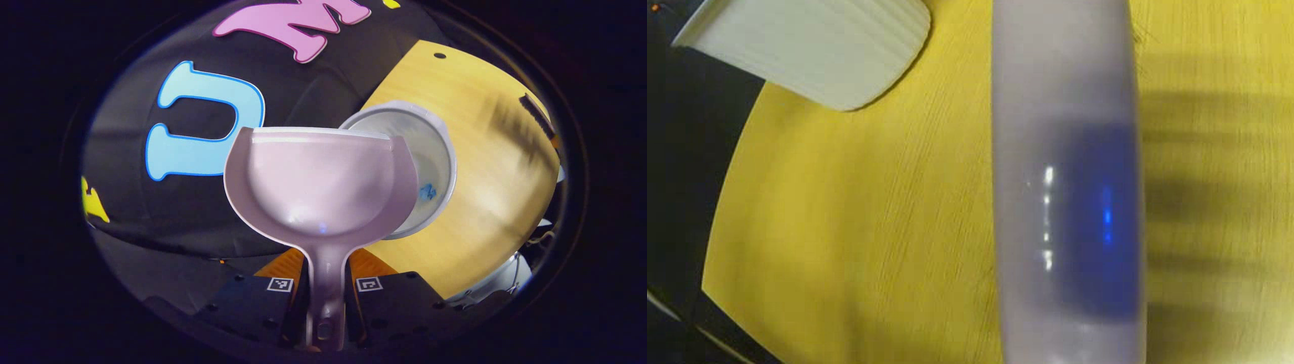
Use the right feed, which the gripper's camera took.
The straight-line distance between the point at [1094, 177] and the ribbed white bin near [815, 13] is 33.9 cm.
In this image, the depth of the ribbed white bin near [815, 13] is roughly 31.8 cm.
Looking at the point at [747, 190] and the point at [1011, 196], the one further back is the point at [747, 190].
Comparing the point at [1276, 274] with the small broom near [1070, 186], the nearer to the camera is the small broom near [1070, 186].
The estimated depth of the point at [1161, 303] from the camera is 21.7 cm.
